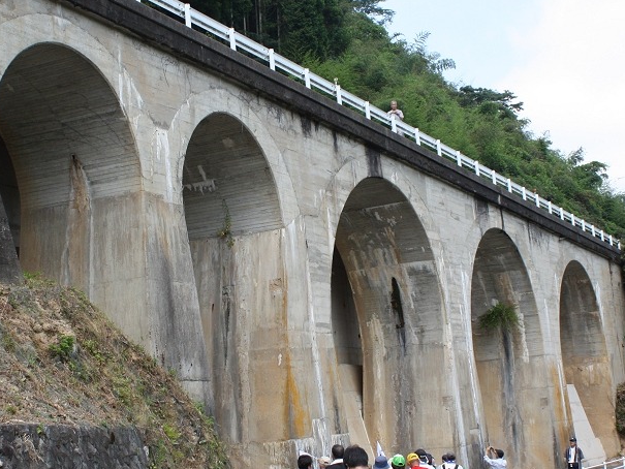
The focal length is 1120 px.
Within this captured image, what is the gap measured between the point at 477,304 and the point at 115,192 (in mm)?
17763

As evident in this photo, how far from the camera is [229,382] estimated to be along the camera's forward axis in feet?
62.4

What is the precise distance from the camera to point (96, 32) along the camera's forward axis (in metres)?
15.6

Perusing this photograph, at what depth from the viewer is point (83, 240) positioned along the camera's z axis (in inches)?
643

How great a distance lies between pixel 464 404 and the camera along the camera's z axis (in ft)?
83.6

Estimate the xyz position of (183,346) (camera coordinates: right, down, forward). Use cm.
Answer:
(-186, 161, 1598)

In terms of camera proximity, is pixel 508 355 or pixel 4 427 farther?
pixel 508 355

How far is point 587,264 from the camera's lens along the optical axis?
119 ft

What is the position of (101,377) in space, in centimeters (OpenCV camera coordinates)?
(-236, 160, 1239)

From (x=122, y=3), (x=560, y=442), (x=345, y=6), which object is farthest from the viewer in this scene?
(x=345, y=6)

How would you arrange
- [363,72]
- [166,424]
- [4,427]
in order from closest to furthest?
1. [4,427]
2. [166,424]
3. [363,72]

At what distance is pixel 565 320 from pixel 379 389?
1313cm

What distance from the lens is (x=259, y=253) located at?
19559 millimetres

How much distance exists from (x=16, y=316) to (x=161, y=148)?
18.2 feet

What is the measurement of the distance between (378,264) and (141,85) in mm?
10837

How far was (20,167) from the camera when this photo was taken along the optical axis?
16815 mm

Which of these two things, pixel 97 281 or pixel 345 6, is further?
pixel 345 6

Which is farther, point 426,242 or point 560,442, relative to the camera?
point 560,442

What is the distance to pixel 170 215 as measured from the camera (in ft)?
53.9

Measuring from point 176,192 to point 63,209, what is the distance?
1.72m

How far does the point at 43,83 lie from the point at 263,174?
502 cm

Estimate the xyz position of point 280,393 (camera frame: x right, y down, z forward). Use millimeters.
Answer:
(-533, 2632, 18539)

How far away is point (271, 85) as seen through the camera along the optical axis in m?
19.5
